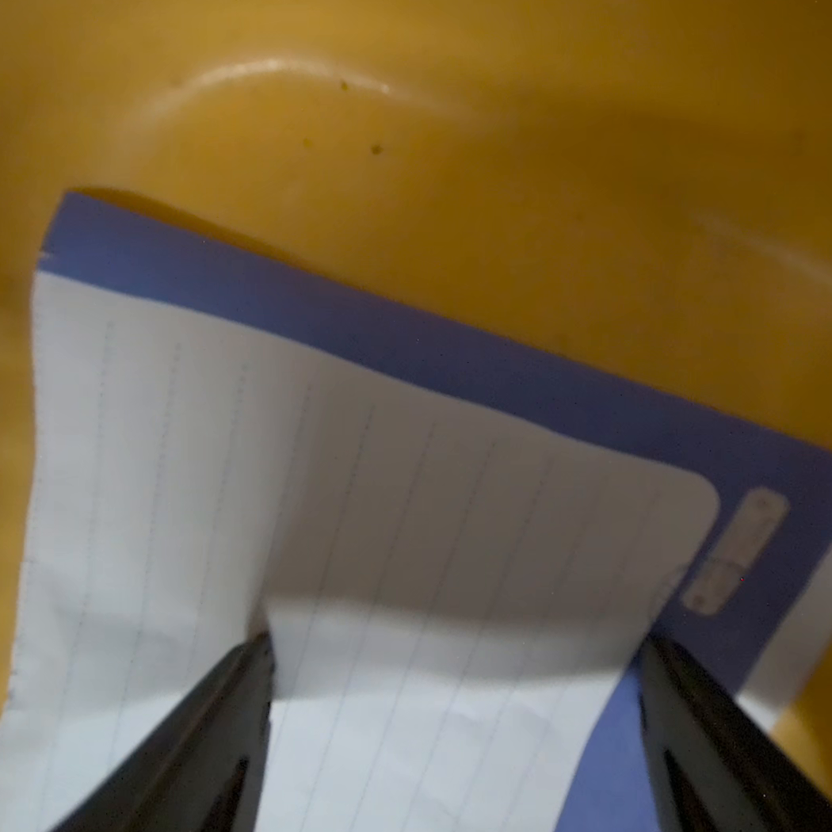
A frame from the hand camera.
In gripper coordinates, the offset from the fingertips to the yellow tray seen at x=672, y=115 is 3 centimeters to the right, 8 centimeters up and 2 centimeters forward.
